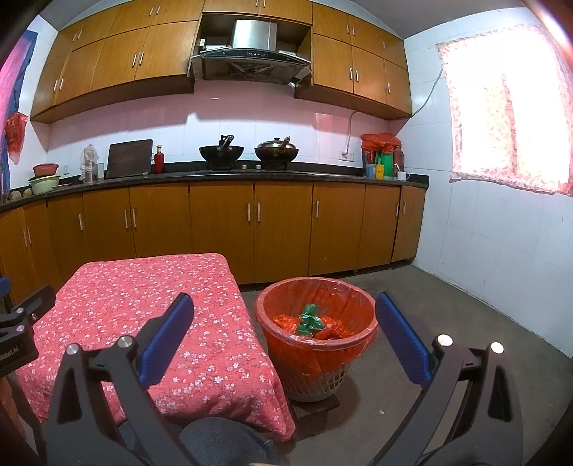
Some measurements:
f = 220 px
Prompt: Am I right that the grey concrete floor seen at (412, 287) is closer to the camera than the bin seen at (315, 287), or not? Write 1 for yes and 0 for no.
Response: 0

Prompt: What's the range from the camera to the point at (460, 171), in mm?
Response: 1311

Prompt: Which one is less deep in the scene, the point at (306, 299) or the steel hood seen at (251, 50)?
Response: point at (306, 299)

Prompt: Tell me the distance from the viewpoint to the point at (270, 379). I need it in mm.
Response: 280

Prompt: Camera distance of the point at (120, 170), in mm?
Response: 1333

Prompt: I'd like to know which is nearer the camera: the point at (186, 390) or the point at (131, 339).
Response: point at (131, 339)

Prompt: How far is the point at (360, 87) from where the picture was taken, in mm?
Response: 1467

